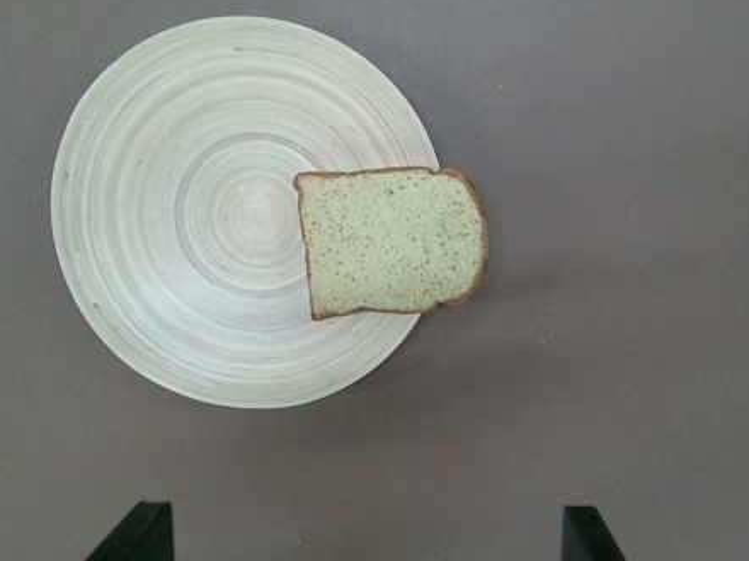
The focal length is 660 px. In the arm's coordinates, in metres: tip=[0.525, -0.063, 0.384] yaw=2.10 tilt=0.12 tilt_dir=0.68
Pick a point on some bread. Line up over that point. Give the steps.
Bread: at (394, 235)
Spot straight below the gripper: (389, 257)
Gap right in the image ≈ 0.003 m
Gap up in the image ≈ 0.017 m
Image right, in the arm's axes = (cos(yaw), sin(yaw)) = (cos(2.10), sin(2.10)) = (-0.505, 0.863)
Image up, in the arm's axes = (-sin(yaw), cos(yaw)) = (-0.863, -0.505)
Move = gap right × image right + gap up × image up = 0.003 × (-0.505, 0.863) + 0.017 × (-0.863, -0.505) = (-0.016, -0.006) m
Goal = tip + move = (0.525, -0.063) + (-0.016, -0.006) = (0.509, -0.069) m
Length of the move = √((-0.016)² + (-0.006)²) = 0.017 m
Lined up before moving (within 0.02 m)? 0.017 < 0.02, so yes
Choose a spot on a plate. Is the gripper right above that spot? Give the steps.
Plate: at (186, 143)
Spot straight below the gripper: (389, 257)
Gap right in the image ≈ -0.157 m
Gap up in the image ≈ 0.087 m
Image right, in the arm's axes = (cos(yaw), sin(yaw)) = (cos(2.10), sin(2.10)) = (-0.505, 0.863)
Image up, in the arm's axes = (-sin(yaw), cos(yaw)) = (-0.863, -0.505)
Move = gap right × image right + gap up × image up = -0.157 × (-0.505, 0.863) + 0.087 × (-0.863, -0.505) = (0.004, -0.179) m
Goal = tip + move = (0.525, -0.063) + (0.004, -0.179) = (0.529, -0.242) m
Length of the move = √(0.004² + (-0.179)²) = 0.179 m
Lined up (within 0.02 m)? 0.179 ≥ 0.02, so no
